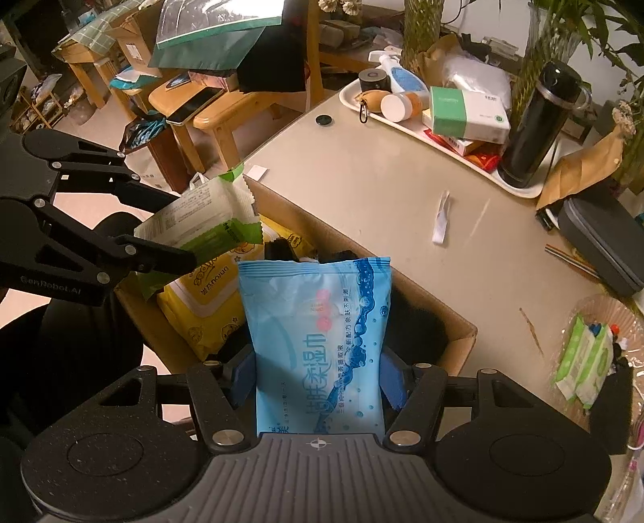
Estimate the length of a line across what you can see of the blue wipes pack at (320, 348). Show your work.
Actual size ≈ 5.7 cm
Opposite edges: (254, 351), (382, 347)
Size in the image = √((382 - 254)² + (351 - 347)²) = 128 px
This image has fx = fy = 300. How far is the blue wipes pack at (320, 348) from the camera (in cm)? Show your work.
Depth = focal length · actual size / size in the image = 300 · 5.7 / 128 = 13.4 cm
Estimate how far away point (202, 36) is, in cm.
54.6
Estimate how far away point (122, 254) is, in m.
0.135
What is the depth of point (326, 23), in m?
0.751
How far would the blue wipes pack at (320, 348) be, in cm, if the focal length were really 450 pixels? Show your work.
Depth = focal length · actual size / size in the image = 450 · 5.7 / 128 = 20.0 cm
